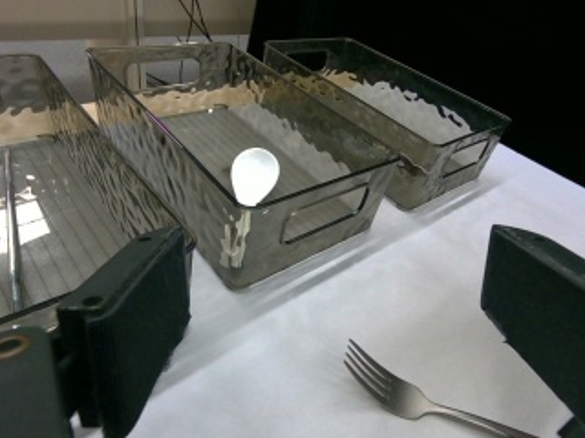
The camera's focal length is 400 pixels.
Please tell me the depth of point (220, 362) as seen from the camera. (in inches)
9.2
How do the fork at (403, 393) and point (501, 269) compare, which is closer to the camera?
point (501, 269)
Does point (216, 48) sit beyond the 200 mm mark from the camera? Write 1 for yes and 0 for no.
1
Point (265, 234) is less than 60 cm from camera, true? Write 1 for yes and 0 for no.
1
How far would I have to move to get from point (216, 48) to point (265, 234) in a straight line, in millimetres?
279
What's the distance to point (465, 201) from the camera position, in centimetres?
42.1
